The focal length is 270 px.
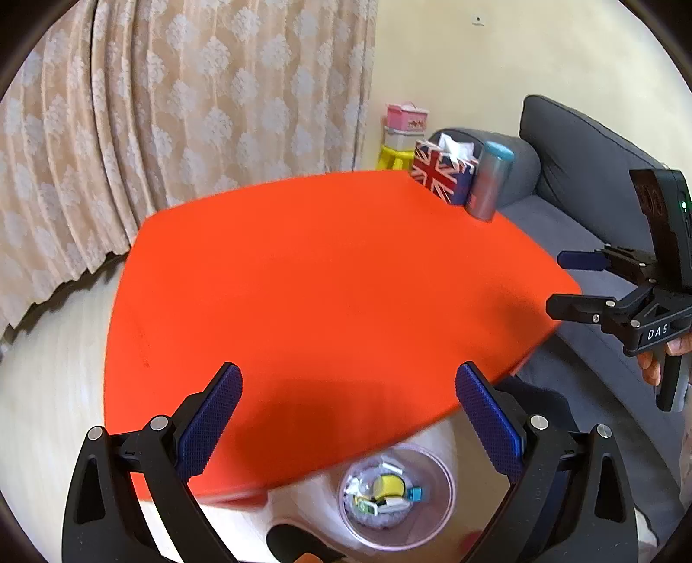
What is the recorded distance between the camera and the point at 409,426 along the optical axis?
0.20 metres

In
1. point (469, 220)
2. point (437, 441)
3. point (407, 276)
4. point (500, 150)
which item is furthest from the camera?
point (437, 441)

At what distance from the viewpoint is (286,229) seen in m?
0.40

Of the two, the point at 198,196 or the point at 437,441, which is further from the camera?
the point at 198,196

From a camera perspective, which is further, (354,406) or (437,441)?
(437,441)

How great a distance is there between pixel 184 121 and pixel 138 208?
16.10 inches

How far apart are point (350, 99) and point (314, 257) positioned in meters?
1.21

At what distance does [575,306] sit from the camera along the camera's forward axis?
123mm

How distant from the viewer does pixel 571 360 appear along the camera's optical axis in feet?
1.74

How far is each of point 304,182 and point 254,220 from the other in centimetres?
17.3

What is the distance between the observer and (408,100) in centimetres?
128.4

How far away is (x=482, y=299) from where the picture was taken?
0.32m

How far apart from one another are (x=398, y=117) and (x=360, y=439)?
155.1 centimetres

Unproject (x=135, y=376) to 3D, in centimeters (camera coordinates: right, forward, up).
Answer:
(-22.3, 20.1, -8.7)

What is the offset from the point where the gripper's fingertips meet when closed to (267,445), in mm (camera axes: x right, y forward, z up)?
(-65, 52, -88)

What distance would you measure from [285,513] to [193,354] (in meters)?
0.51

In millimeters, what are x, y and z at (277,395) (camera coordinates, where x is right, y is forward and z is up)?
(-63, 215, -89)

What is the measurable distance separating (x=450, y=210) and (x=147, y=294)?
0.55m

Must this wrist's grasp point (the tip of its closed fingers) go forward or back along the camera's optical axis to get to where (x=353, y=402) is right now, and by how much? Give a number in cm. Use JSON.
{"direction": "forward", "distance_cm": 8.7}

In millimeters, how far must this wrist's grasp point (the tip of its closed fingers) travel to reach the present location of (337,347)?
128

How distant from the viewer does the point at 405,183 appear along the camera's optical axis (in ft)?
1.86

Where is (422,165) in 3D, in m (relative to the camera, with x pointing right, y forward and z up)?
(0.169, 0.547, 0.295)

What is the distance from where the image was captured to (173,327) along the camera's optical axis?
250mm

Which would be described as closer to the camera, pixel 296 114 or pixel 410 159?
pixel 296 114

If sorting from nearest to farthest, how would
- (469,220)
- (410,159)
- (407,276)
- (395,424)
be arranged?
1. (395,424)
2. (407,276)
3. (469,220)
4. (410,159)

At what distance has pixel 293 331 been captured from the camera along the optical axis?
0.27 metres

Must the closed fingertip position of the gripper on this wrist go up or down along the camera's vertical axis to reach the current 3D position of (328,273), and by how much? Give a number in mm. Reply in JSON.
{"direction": "up", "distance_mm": 59}
